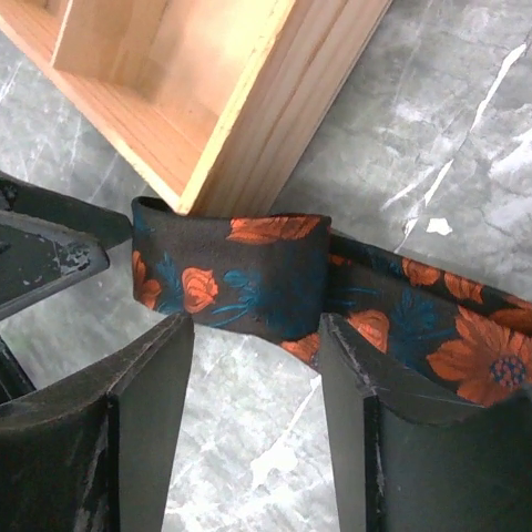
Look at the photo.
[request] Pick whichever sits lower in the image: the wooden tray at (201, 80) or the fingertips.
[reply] the fingertips
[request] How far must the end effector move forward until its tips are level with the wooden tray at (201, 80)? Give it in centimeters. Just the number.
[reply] 13.3
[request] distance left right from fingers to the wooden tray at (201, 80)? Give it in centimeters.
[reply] left: 2.9
